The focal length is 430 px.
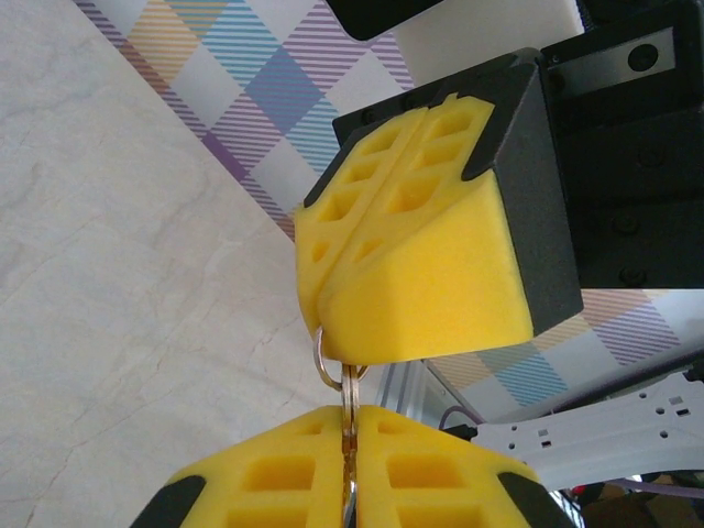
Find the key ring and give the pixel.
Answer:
(325,363)

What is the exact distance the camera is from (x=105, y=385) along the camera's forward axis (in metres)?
0.343

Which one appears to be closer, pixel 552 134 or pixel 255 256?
pixel 552 134

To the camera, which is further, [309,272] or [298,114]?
[298,114]

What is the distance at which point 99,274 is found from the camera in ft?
1.283

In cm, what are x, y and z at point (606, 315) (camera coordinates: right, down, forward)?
(39.0, 7.4, 64.1)

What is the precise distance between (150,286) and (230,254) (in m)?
0.125

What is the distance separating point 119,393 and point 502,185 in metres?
0.365

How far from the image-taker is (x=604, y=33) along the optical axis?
10.5 cm

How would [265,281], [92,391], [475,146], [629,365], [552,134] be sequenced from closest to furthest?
[475,146] → [552,134] → [92,391] → [265,281] → [629,365]

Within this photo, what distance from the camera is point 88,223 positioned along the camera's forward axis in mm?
411

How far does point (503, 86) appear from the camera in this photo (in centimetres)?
9.5

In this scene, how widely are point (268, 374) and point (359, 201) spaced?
0.415m

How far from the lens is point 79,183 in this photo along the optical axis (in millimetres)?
428

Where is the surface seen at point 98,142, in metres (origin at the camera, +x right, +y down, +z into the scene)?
(-0.274, -0.136, 0.474)

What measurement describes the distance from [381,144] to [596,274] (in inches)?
2.72

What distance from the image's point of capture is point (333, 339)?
7.5cm

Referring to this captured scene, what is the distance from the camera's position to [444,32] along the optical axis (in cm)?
12.3
